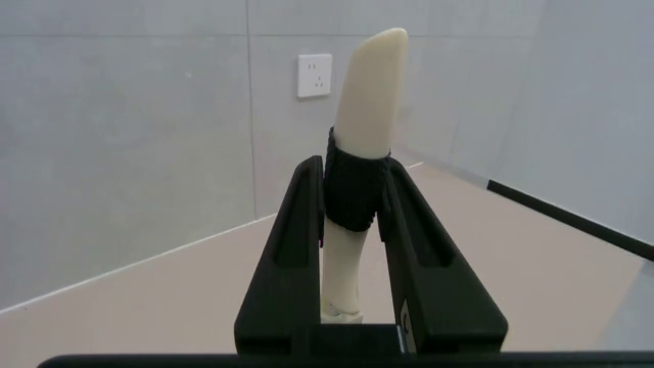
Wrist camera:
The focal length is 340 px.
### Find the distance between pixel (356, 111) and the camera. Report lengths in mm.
100 millimetres.

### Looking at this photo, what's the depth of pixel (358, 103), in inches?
3.9 inches.

